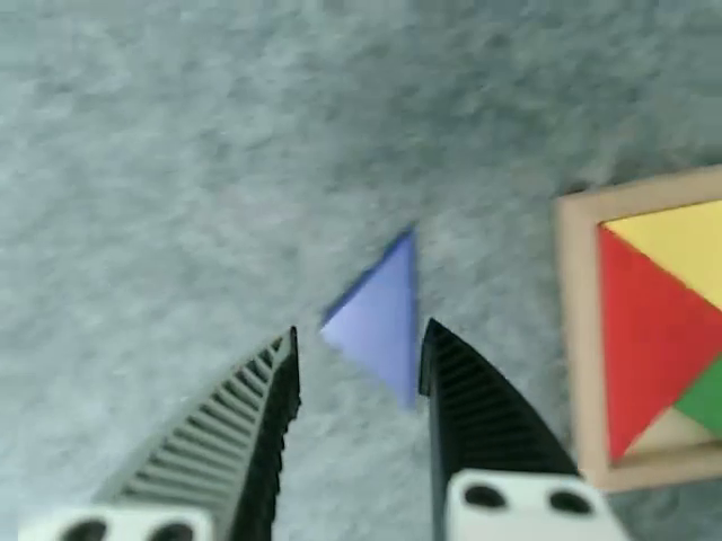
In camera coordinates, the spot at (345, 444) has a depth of 20.9 centimetres.
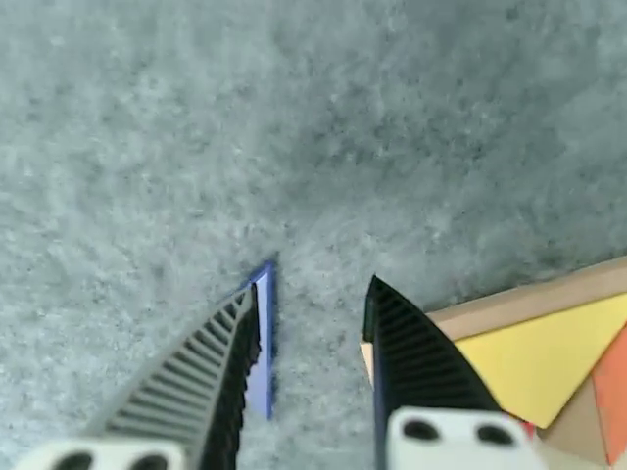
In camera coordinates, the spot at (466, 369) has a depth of 9.2 centimetres.
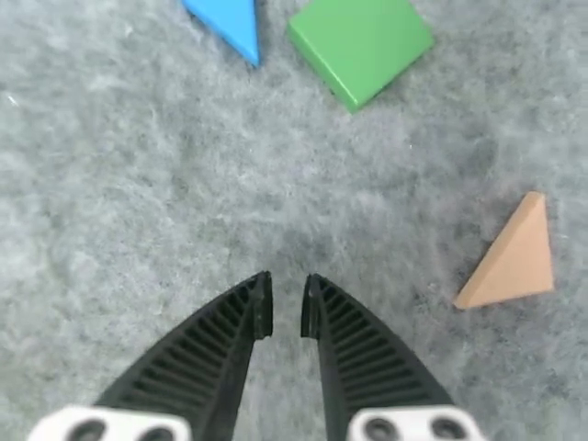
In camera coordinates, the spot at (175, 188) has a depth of 13.7 centimetres.
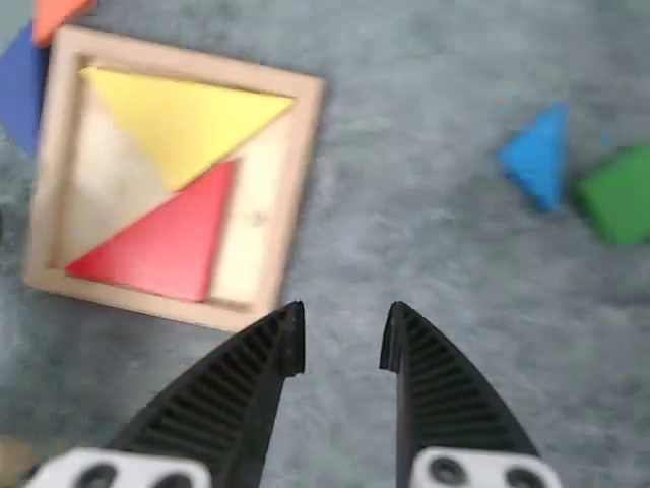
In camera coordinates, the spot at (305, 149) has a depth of 20.5 centimetres.
